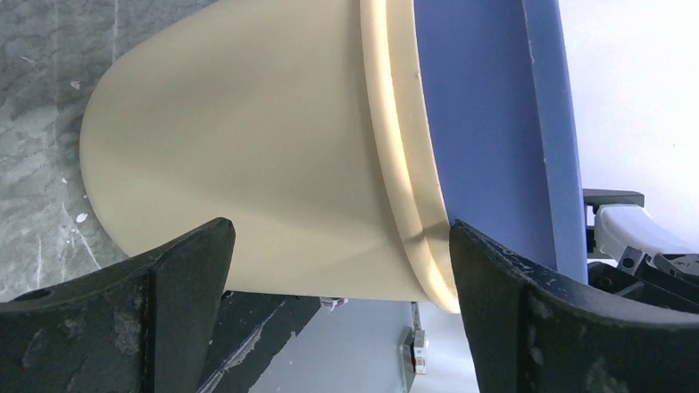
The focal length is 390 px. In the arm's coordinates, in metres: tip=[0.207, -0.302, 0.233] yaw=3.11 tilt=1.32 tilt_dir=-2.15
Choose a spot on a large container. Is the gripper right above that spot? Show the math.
Large container: at (322, 115)
Where the gripper would land: (36, 217)
Offset right in the picture ≈ -0.007 m (measured in the arm's xy plane; from this camera angle, the point appears right of the landing spot)
Offset up in the picture ≈ 0.043 m
Picture right, in the arm's axes = (cos(yaw), sin(yaw)) = (cos(3.11), sin(3.11)) = (-1.000, 0.032)
Picture up, in the arm's axes = (-sin(yaw), cos(yaw)) = (-0.032, -1.000)
Move = offset right * picture right + offset up * picture up = -0.007 * (-1.000, 0.032) + 0.043 * (-0.032, -1.000) = (0.006, -0.043) m
Goal = tip + move = (0.207, -0.302) + (0.006, -0.043) = (0.213, -0.345) m
Length of the move = sqrt(0.006^2 + (-0.043)^2) = 0.043 m
Lined up (within 0.02 m)? 0.043 >= 0.02, so no
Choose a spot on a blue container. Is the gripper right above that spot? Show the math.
Blue container: at (487, 13)
Where the gripper would land: (36, 217)
Offset right in the picture ≈ -0.011 m (measured in the arm's xy plane; from this camera angle, the point appears right of the landing spot)
Offset up in the picture ≈ 0.068 m
Picture right, in the arm's axes = (cos(yaw), sin(yaw)) = (cos(3.11), sin(3.11)) = (-1.000, 0.032)
Picture up, in the arm's axes = (-sin(yaw), cos(yaw)) = (-0.032, -1.000)
Move = offset right * picture right + offset up * picture up = -0.011 * (-1.000, 0.032) + 0.068 * (-0.032, -1.000) = (0.009, -0.068) m
Goal = tip + move = (0.207, -0.302) + (0.009, -0.068) = (0.216, -0.370) m
Length of the move = sqrt(0.009^2 + (-0.068)^2) = 0.069 m
Lined up (within 0.02 m)? 0.069 >= 0.02, so no
